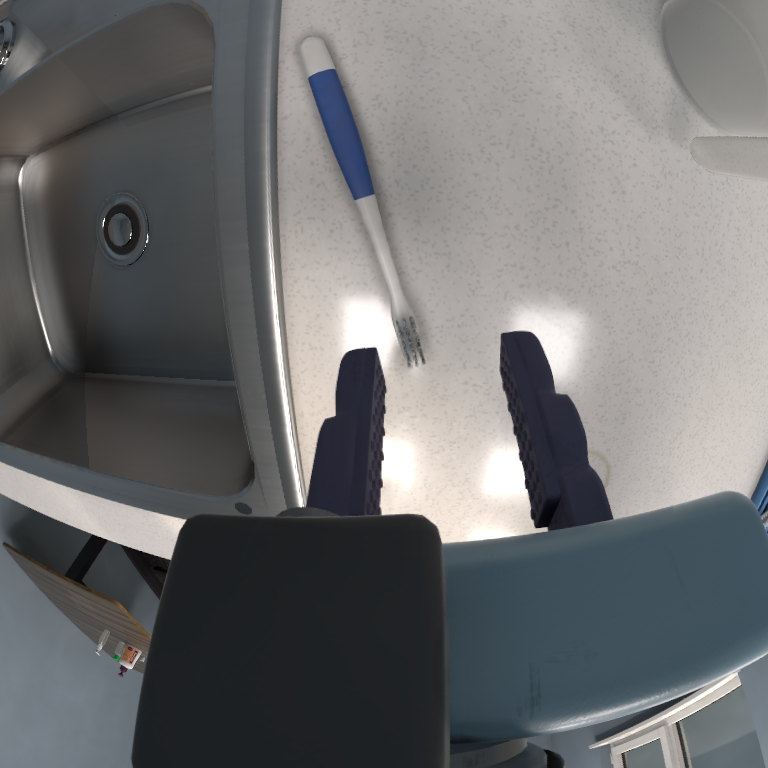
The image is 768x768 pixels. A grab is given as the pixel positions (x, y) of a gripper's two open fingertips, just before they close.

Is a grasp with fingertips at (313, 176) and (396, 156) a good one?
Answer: Yes

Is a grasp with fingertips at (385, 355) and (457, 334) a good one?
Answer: No

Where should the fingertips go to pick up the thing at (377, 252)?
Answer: [[334, 207], [398, 187]]

